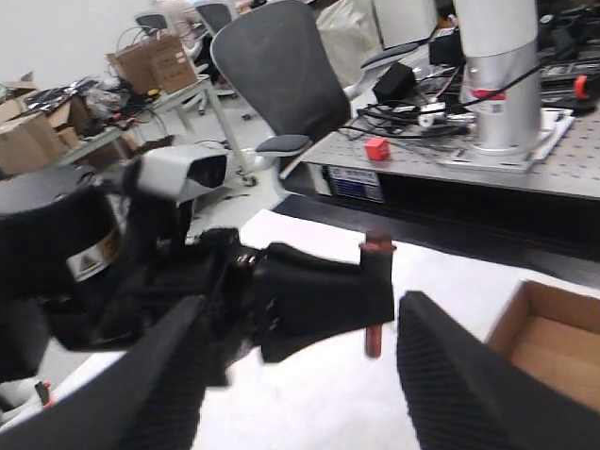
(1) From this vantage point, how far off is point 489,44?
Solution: Along the camera's viewing axis, point 489,44 is 0.619 m out.
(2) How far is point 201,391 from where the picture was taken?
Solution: The distance between the lens and point 201,391 is 0.122 m.
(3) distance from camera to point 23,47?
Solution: The z-distance from the camera to point 23,47 is 3.636 m.
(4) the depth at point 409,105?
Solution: The estimated depth of point 409,105 from the camera is 0.961 m.
